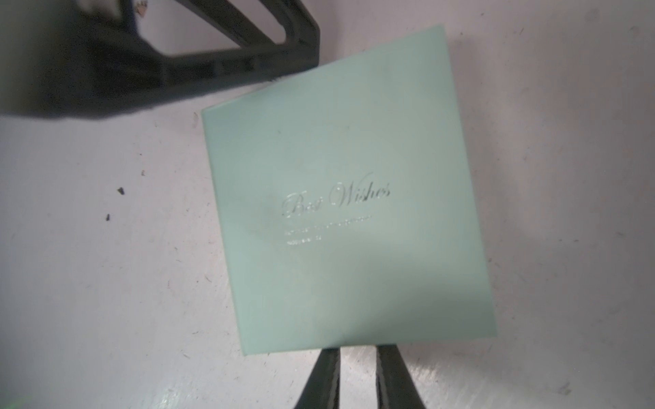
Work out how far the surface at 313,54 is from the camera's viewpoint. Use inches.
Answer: 3.9 inches.
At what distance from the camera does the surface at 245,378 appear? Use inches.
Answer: 5.1 inches.
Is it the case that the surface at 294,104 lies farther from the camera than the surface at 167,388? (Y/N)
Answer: N.
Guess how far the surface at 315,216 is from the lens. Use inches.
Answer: 3.7 inches.
